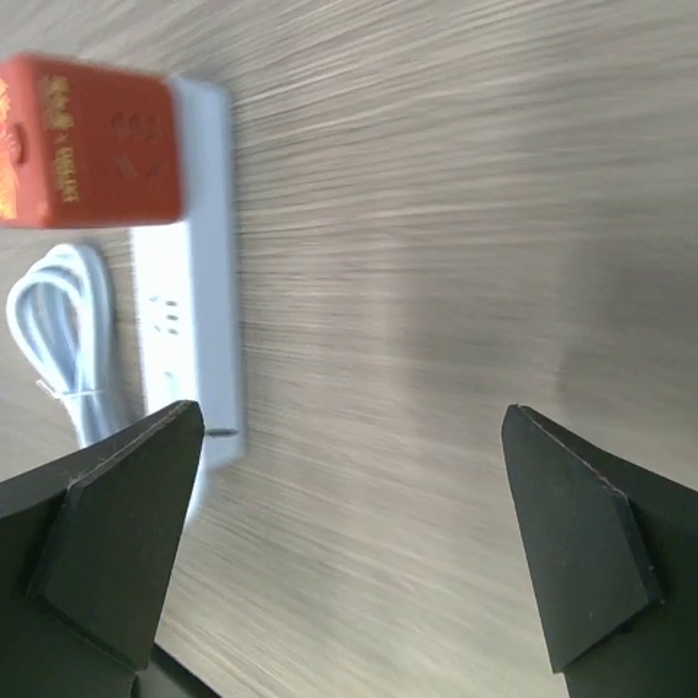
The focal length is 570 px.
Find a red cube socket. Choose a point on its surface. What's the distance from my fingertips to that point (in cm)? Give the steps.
Where the fingertips would meet: pixel (349, 417), depth: about 14.9 cm
Red cube socket: pixel (77, 151), depth: about 19.6 cm
Forward = object depth - fingertip depth = 19.6 - 14.9 = 4.7 cm
Right of the fingertips: about -9.5 cm
Down from the fingertips: about -8.6 cm
Total distance = sqrt(forward^2 + right^2 + down^2) = sqrt(4.7^2 + (-9.5)^2 + (-8.6)^2) = 13.6 cm
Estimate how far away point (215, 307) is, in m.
0.255
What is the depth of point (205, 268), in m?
0.248
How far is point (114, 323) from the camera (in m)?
0.353
